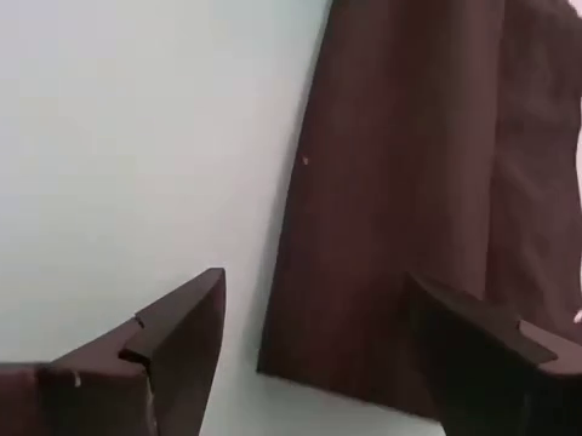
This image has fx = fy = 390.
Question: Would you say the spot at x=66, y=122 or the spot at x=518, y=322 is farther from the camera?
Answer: the spot at x=66, y=122

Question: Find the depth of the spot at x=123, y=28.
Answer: 14.0 centimeters

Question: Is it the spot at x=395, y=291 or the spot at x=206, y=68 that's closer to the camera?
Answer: the spot at x=395, y=291

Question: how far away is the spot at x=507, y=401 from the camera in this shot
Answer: 6.5 centimeters

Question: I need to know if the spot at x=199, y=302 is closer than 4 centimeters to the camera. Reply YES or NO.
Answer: NO

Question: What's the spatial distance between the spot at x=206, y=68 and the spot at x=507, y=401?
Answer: 13.7 centimeters

